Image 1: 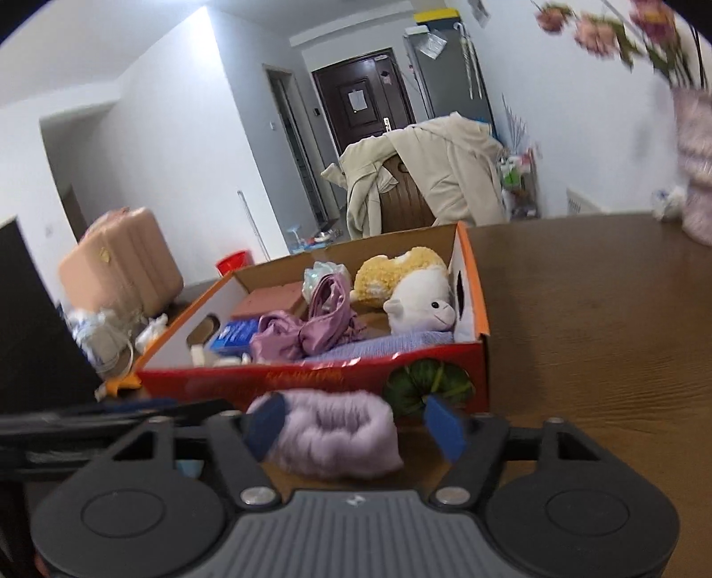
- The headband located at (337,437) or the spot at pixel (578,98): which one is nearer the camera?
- the headband located at (337,437)
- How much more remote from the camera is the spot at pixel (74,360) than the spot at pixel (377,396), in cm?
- 16.4 cm
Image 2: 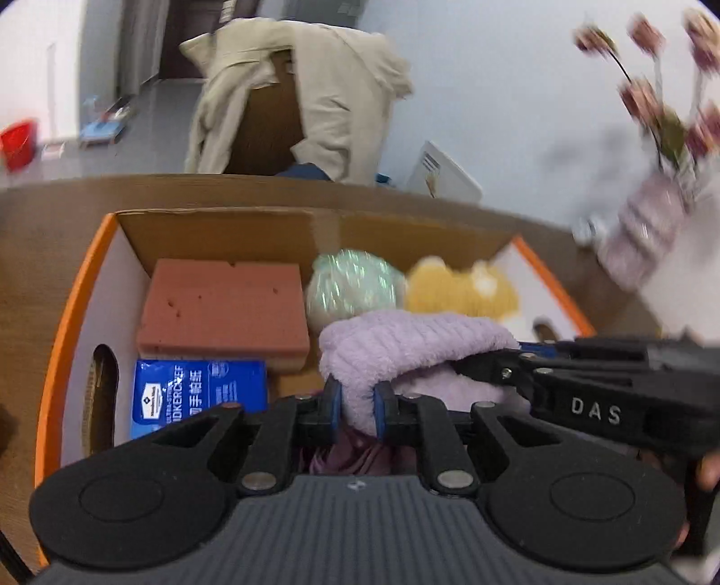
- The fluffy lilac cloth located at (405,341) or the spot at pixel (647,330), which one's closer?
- the fluffy lilac cloth located at (405,341)
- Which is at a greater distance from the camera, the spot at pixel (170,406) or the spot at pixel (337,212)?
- the spot at pixel (337,212)
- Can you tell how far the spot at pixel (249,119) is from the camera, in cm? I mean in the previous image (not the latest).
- 235.9 cm
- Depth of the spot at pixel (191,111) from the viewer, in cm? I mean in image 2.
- 234.8 cm
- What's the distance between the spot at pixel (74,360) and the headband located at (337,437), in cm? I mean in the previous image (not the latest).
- 47.3 cm
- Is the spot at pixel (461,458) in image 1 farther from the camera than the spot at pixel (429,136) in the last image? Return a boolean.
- false
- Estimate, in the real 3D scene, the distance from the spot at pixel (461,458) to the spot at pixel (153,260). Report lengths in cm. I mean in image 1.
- 69.6 cm
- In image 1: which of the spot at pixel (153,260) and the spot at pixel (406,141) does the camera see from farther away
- the spot at pixel (406,141)
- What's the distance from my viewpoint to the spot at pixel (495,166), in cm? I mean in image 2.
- 94.1 cm
